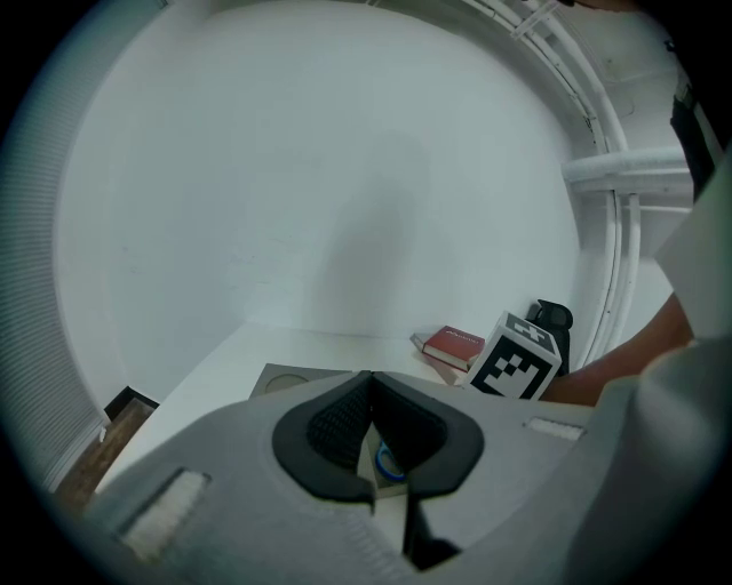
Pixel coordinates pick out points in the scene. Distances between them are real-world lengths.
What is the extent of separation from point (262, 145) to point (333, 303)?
0.58 metres

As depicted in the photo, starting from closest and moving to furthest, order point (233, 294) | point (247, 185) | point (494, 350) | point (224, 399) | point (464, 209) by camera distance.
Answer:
point (494, 350) → point (224, 399) → point (247, 185) → point (233, 294) → point (464, 209)

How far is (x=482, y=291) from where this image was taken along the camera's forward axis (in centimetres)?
68.3

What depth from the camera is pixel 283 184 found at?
45.5 centimetres

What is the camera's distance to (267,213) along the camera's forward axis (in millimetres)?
466

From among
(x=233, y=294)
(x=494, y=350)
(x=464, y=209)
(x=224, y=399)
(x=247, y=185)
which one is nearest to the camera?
(x=494, y=350)

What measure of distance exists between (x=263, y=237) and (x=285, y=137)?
0.34m

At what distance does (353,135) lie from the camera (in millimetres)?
456

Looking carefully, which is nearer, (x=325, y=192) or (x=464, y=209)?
(x=325, y=192)

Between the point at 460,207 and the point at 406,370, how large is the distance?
24.04 inches

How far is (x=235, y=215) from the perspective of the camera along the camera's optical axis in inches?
17.47

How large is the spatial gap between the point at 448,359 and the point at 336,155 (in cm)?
70.7

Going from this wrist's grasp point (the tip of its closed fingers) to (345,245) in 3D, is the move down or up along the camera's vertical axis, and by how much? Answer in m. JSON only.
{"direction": "up", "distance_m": 0.196}

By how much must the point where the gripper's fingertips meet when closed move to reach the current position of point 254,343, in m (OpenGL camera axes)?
(-0.330, -0.100, -0.320)

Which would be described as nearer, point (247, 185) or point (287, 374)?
point (287, 374)

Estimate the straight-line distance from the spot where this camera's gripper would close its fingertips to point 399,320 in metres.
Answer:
0.54

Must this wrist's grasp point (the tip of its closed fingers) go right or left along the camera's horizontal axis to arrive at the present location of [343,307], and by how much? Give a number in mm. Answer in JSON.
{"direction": "left", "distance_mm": 89}

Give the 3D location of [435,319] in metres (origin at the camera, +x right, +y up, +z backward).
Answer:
(0.271, -0.119, -0.661)

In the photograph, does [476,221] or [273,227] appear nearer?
[273,227]

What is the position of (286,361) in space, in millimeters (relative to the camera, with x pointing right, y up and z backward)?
(-205, -183, -396)

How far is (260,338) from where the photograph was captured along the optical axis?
45.7 centimetres

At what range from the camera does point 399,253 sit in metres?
0.57

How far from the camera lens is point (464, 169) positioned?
1.801 ft

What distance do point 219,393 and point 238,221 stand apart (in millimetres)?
483

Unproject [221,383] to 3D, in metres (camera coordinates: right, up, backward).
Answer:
(-0.300, -0.193, -0.266)

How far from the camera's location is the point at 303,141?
16.99 inches

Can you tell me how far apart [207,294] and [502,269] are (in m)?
1.21
